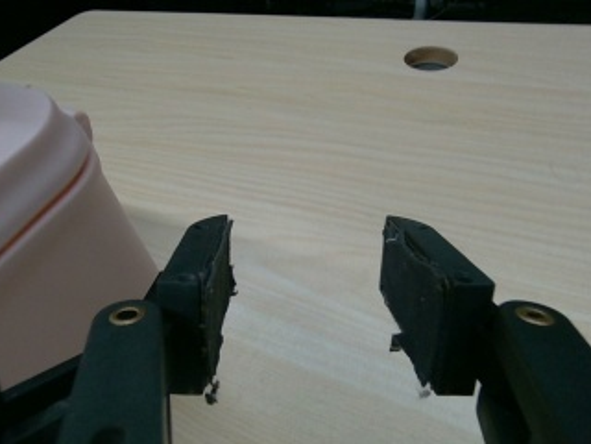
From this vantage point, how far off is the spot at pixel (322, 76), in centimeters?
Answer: 39.5 cm
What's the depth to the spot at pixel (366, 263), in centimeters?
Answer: 24.4 cm
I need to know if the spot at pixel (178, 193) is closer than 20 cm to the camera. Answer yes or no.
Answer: no
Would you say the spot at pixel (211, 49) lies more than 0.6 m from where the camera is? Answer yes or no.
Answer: no
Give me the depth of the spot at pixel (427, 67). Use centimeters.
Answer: 40.3 cm
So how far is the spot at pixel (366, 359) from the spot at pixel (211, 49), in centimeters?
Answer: 40.1 cm
